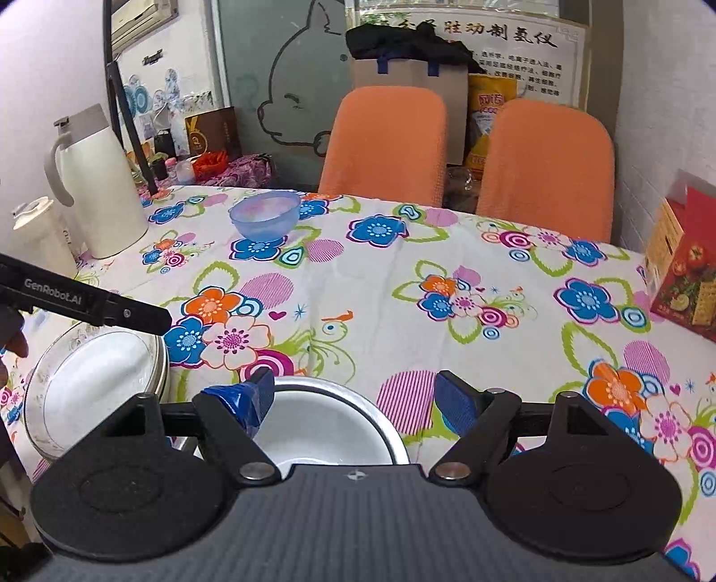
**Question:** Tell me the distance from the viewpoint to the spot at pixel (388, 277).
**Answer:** 36.6 centimeters.

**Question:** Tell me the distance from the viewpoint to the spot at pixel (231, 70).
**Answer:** 141.5 centimeters.

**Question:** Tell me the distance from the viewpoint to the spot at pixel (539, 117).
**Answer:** 69.0 centimeters.

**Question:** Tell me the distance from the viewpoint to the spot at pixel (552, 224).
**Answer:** 76.3 centimeters.

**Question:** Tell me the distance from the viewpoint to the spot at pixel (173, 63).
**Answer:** 149.5 centimeters.

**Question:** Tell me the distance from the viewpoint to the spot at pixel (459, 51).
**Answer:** 86.9 centimeters.

